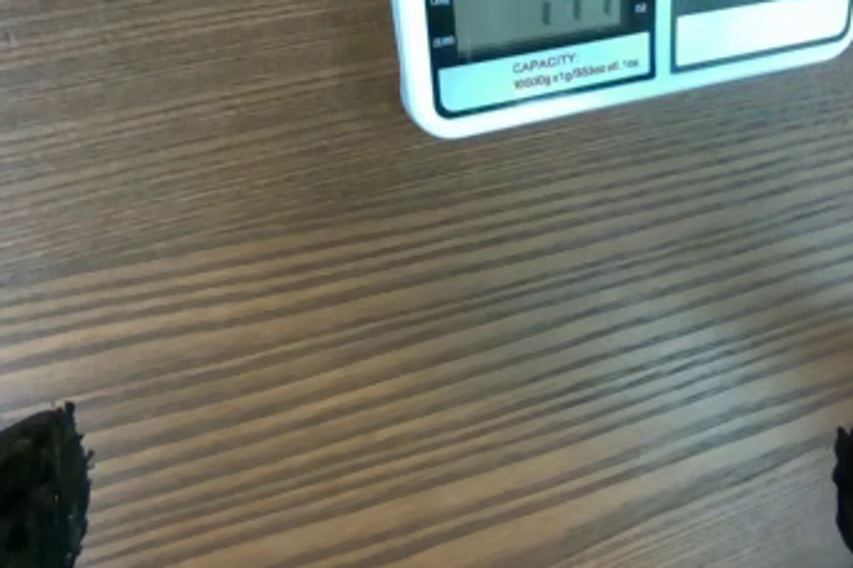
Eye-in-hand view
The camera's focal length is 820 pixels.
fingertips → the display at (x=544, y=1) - 143mm
